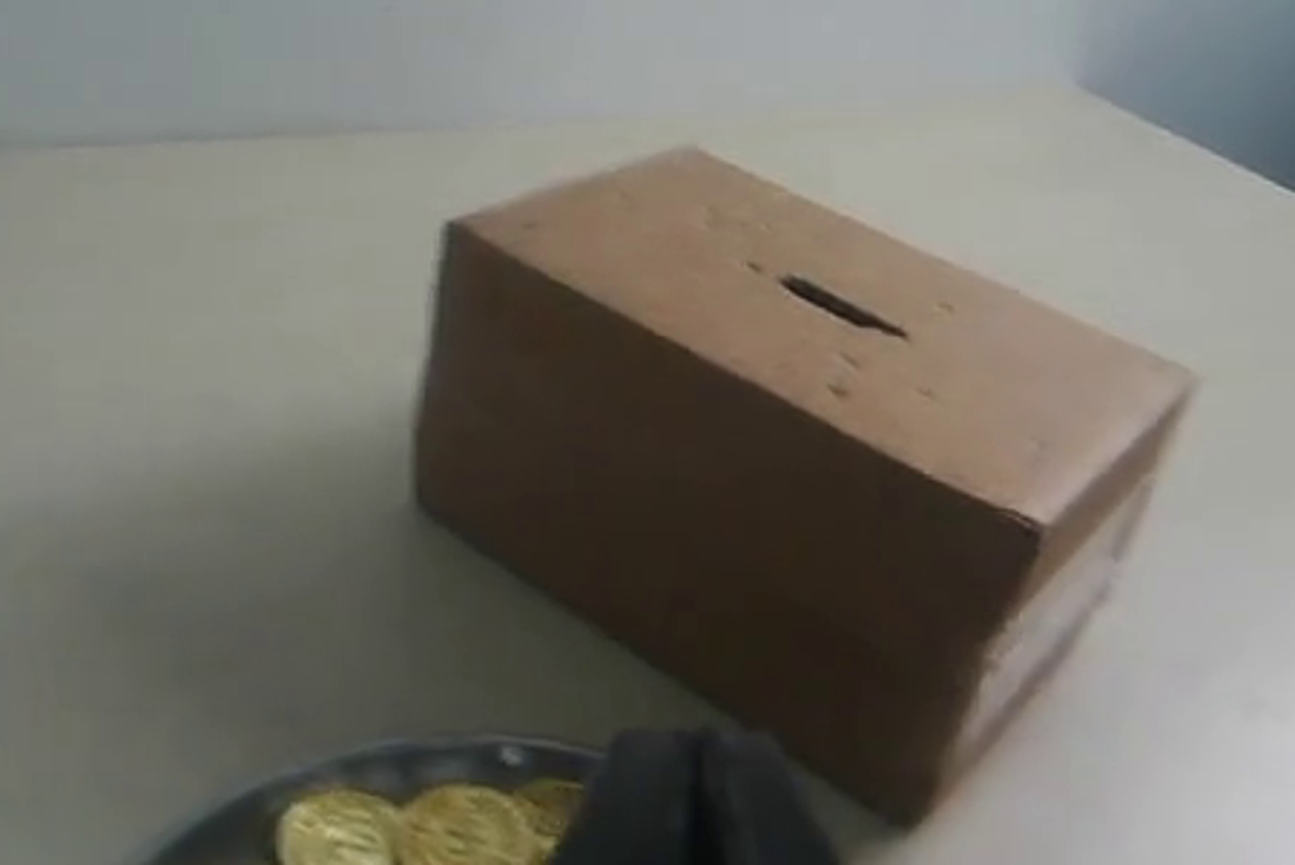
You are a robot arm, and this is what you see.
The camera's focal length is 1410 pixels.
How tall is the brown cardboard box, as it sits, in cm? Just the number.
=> 10.7
